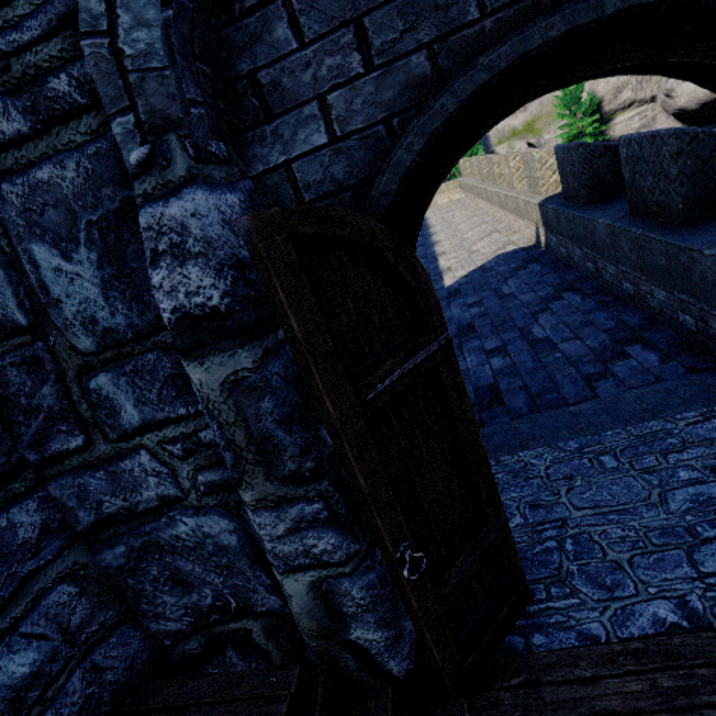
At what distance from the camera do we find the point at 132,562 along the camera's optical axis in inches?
102

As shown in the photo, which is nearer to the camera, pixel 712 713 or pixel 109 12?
pixel 109 12

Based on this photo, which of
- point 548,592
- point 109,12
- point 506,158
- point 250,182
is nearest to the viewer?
point 109,12

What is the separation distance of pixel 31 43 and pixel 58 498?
2008mm

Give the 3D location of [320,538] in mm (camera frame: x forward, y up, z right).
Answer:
(2151, -823, -174)

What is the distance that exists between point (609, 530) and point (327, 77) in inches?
124

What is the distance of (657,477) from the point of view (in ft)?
11.6

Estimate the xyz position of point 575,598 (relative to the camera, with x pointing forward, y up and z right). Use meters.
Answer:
(2.86, -1.45, 1.30)

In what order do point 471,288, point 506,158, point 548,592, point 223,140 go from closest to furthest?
point 223,140, point 548,592, point 471,288, point 506,158

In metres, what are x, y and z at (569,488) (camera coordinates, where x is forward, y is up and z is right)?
(3.73, -1.01, 1.63)

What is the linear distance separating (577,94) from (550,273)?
49.6 m

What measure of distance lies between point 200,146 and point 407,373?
1.24m

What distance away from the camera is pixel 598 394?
192 inches

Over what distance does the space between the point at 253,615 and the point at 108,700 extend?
847mm

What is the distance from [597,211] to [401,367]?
22.0ft

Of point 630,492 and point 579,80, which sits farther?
point 630,492

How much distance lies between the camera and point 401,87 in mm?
2078

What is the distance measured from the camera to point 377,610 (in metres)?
2.33

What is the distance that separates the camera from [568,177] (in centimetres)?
871

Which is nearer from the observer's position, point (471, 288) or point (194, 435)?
point (194, 435)

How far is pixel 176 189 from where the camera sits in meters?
1.77

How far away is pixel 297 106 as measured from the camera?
2.14 metres

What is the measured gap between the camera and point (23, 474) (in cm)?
232
